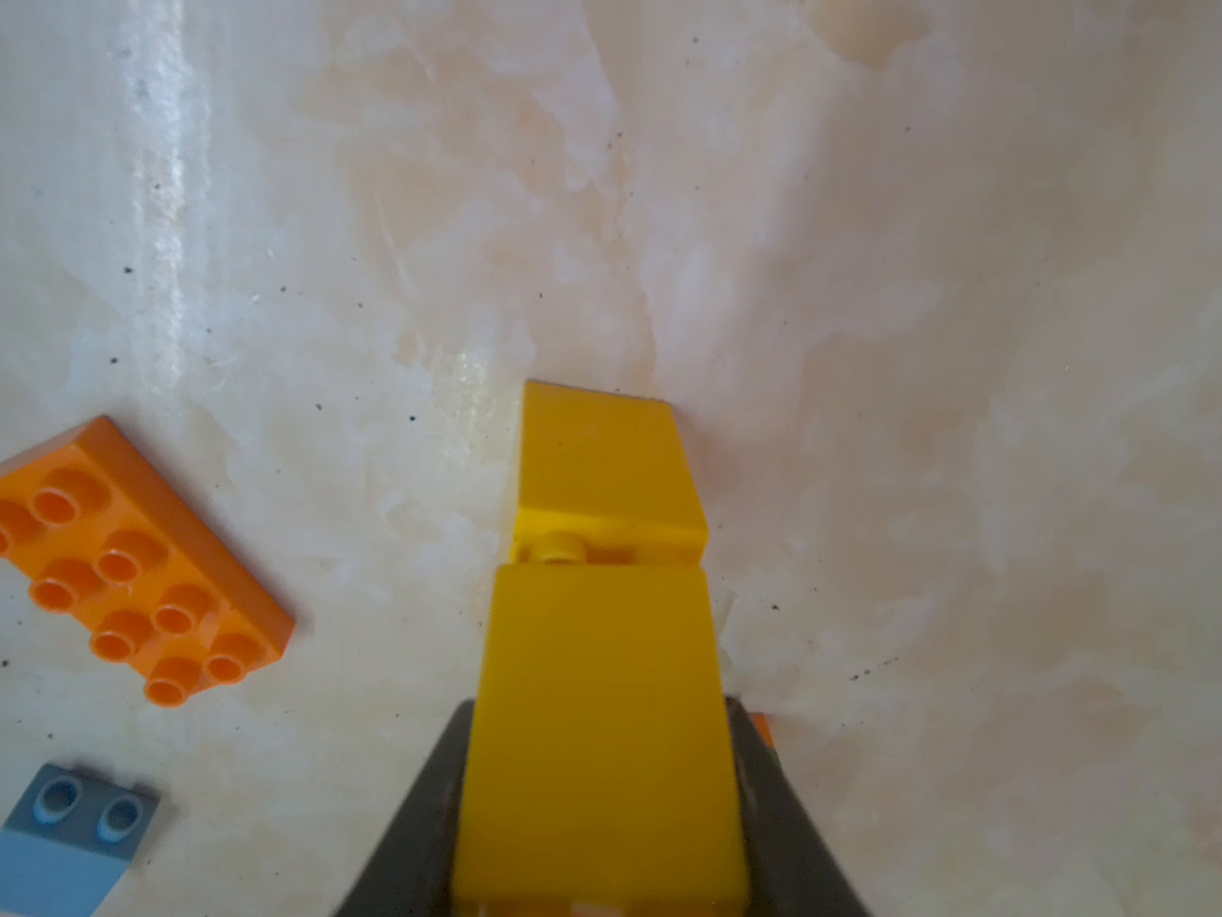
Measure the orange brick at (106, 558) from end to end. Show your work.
Physical span ≈ 6.1 cm
Edge pixels: (15, 458), (221, 683)
Apparent span = √((221 - 15)² + (683 - 458)²) = 305 px
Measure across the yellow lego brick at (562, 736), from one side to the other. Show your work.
Physical span ≈ 3.0 cm
Edge pixels: (471, 735), (729, 740)
Apparent span = √((729 - 471)² + (740 - 735)²) = 258 px
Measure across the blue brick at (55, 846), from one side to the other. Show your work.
Physical span ≈ 3.3 cm
Edge pixels: (8, 818), (115, 883)
Apparent span = √((115 - 8)² + (883 - 818)²) = 125 px
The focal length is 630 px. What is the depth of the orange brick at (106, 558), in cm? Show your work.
Distance = focal length · physical span / apparent span = 630 · 6.1 / 305 = 12.6 cm
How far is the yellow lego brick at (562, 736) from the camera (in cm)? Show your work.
Distance = focal length · physical span / apparent span = 630 · 3.0 / 258 = 7.3 cm
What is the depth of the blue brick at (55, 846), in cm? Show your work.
Distance = focal length · physical span / apparent span = 630 · 3.3 / 125 = 16.6 cm
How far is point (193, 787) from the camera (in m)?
0.184
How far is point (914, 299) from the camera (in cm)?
13.1
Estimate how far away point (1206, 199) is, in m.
0.126
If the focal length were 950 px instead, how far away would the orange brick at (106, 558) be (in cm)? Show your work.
Distance = focal length · physical span / apparent span = 950 · 6.1 / 305 = 19.0 cm
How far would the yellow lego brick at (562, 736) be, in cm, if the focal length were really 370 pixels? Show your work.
Distance = focal length · physical span / apparent span = 370 · 3.0 / 258 = 4.3 cm
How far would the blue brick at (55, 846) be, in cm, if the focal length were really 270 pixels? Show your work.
Distance = focal length · physical span / apparent span = 270 · 3.3 / 125 = 7.1 cm
